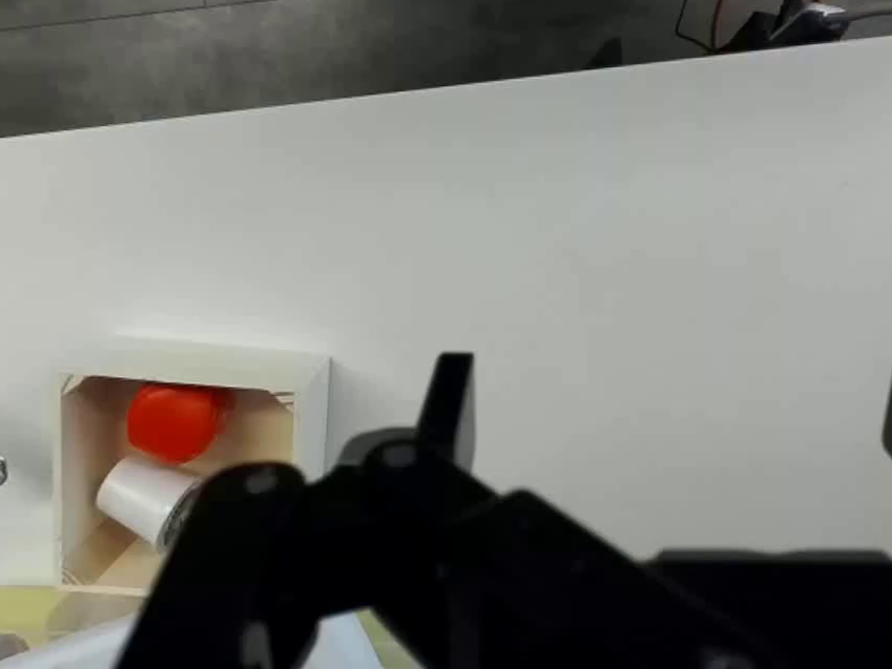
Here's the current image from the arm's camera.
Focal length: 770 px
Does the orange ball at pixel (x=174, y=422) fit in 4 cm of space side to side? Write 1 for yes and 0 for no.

0

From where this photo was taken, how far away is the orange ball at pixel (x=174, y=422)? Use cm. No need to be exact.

43

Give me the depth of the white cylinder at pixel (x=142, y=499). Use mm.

443

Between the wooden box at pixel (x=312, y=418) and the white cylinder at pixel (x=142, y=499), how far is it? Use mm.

111

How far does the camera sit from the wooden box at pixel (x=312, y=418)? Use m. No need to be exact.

0.44

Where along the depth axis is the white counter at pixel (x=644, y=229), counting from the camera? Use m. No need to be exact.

0.46

